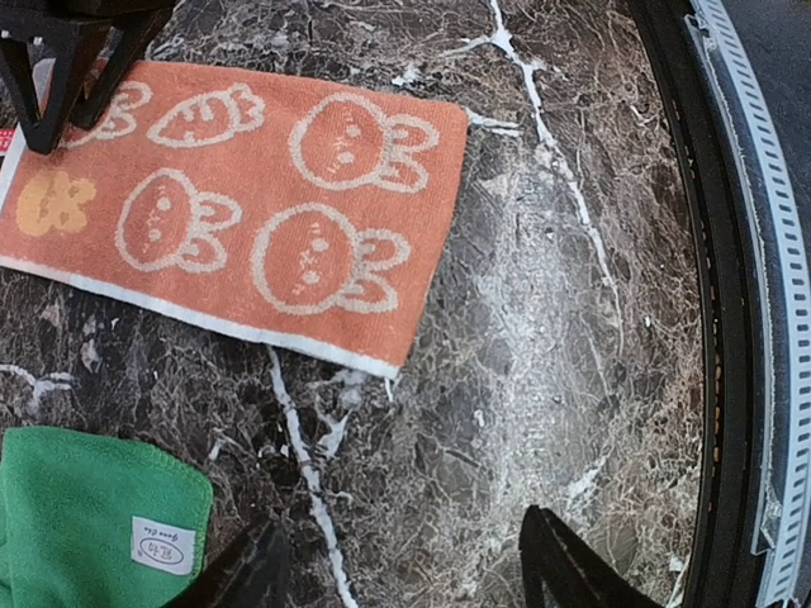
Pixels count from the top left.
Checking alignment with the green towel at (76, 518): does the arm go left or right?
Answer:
To bring the tool in line with the green towel at (76, 518), nudge it left.
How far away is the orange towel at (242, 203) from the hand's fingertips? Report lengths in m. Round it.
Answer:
The gap between the jaw tips and the orange towel at (242, 203) is about 0.15 metres.
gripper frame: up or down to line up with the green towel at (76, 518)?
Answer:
In gripper coordinates, the vertical direction toward the green towel at (76, 518) is down.
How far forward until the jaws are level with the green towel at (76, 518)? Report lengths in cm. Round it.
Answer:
Projected onto the approach axis, the distance from the fingertips to the green towel at (76, 518) comes to 4 centimetres.
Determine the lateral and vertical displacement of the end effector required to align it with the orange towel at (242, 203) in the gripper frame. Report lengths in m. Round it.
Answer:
The alignment correction needed for the orange towel at (242, 203) in the end effector's frame is 0.07 metres to the left and 0.05 metres up.
